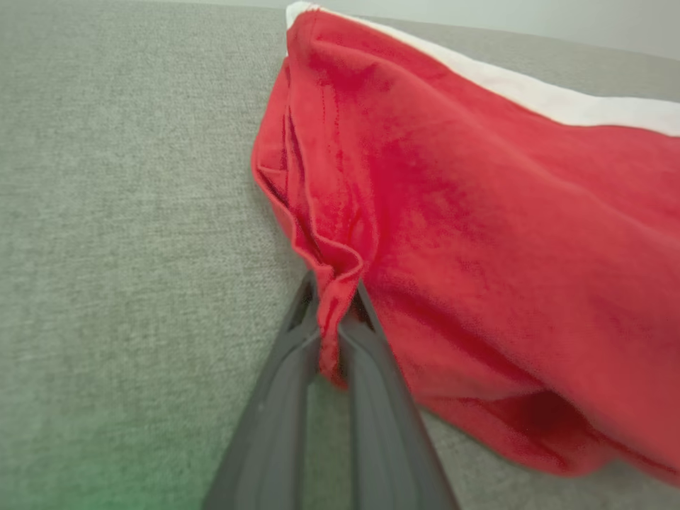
Are the camera and pixel column 188, row 428 separated by more than 6 cm? -> Yes
what depth is pixel column 6, row 19 at
Measure in centimetres. Just the number. -> 14.5
Who is nearer to the camera, pixel column 92, row 97 or pixel column 129, row 392? -> pixel column 129, row 392
